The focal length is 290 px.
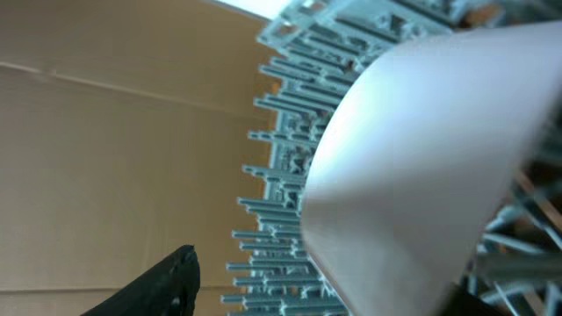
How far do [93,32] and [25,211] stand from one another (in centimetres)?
33.6

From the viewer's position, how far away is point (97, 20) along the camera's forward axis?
515 millimetres

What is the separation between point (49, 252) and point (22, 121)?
0.759ft

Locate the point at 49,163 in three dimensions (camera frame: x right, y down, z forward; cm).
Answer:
(-41.0, 0.9, 49.5)

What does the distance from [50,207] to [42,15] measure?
0.332m

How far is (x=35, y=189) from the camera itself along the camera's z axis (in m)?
0.488

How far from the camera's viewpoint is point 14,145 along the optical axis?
18.72 inches

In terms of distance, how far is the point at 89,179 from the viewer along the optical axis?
52.0 centimetres

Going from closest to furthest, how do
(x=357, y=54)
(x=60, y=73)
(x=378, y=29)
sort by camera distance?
(x=378, y=29) → (x=357, y=54) → (x=60, y=73)

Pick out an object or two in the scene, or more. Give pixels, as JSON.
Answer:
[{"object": "white bowl", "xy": [421, 158]}]

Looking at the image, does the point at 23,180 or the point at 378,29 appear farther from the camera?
the point at 23,180

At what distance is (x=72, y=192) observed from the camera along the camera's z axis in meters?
0.509

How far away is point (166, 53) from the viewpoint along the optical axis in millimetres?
563

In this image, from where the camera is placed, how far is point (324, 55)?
372 mm

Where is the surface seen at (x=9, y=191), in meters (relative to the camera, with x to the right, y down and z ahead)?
(-0.460, 0.056, 0.474)

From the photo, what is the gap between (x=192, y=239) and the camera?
59.6 centimetres

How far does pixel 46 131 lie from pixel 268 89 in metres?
0.426

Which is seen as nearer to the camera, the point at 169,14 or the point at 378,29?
the point at 378,29
